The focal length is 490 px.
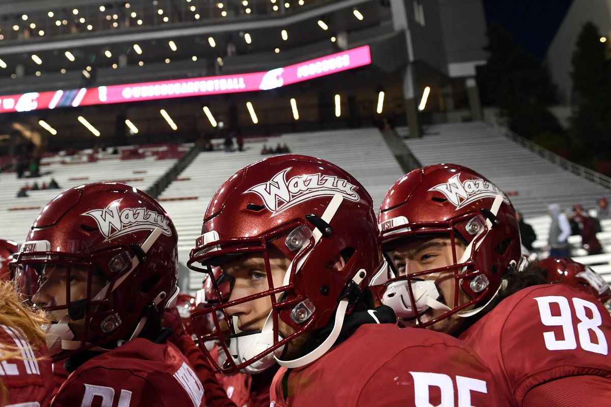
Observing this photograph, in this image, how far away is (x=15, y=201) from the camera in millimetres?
15180

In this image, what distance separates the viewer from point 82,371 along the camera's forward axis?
1.49 meters

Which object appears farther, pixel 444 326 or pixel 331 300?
pixel 444 326

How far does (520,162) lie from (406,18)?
7.94 metres

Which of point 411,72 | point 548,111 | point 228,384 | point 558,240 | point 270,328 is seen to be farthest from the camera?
point 548,111

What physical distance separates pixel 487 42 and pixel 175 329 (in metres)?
27.4

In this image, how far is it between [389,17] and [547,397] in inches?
909

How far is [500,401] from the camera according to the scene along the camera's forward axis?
3.65 ft

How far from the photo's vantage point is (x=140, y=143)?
25.7 metres

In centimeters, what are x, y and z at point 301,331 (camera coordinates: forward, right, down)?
(131, -1, 34)

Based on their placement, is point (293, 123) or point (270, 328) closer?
point (270, 328)

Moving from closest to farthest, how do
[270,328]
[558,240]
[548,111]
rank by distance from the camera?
[270,328], [558,240], [548,111]

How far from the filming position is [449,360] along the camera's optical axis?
1.08 meters

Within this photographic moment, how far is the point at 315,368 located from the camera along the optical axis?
122 centimetres

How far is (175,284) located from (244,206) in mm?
1012

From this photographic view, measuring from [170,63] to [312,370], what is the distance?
25637 mm

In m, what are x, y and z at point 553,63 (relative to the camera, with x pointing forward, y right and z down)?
(27.09, 13.79, -7.77)

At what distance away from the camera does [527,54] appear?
27.2m

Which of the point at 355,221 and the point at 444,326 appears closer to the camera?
the point at 355,221

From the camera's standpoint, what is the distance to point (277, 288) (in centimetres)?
133

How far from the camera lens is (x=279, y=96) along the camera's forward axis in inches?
926

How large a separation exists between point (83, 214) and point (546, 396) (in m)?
1.80

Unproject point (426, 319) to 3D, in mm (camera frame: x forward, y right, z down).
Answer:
(2111, 526, 502)
